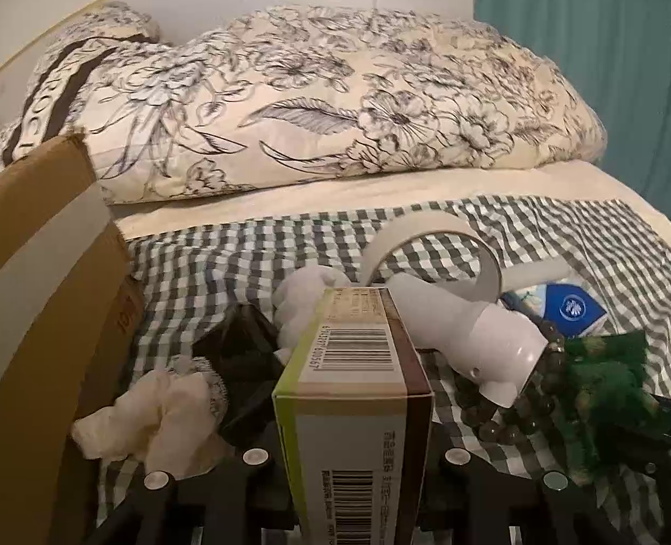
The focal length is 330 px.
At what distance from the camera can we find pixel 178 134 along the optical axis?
0.328 meters

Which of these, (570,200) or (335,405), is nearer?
(335,405)

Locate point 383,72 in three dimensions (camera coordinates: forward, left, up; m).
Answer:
(0.388, -0.060, 0.272)

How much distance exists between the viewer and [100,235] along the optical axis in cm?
17.4

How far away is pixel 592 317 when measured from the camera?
0.582 ft

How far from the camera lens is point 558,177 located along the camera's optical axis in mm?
417

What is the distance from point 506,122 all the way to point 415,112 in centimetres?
14.7

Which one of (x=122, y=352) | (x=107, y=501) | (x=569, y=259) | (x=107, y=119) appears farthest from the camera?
(x=107, y=119)

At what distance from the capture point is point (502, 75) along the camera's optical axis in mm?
425

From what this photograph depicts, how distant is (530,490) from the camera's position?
56mm

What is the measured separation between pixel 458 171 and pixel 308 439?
1.418ft

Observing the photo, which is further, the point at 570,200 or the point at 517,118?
the point at 517,118

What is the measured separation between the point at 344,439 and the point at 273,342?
0.370 feet

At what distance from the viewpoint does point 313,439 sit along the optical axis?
0.060m

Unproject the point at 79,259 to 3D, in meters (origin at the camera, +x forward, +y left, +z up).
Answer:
(0.149, 0.146, 0.013)

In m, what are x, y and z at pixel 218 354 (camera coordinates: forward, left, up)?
(0.163, 0.062, -0.041)

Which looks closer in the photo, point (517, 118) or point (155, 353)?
point (155, 353)

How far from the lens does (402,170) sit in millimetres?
410

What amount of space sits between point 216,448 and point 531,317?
209 mm

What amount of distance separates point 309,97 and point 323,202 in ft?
0.432

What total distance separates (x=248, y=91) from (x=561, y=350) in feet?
1.282

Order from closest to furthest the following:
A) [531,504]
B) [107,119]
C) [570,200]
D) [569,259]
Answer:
1. [531,504]
2. [569,259]
3. [107,119]
4. [570,200]

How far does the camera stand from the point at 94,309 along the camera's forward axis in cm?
15.9
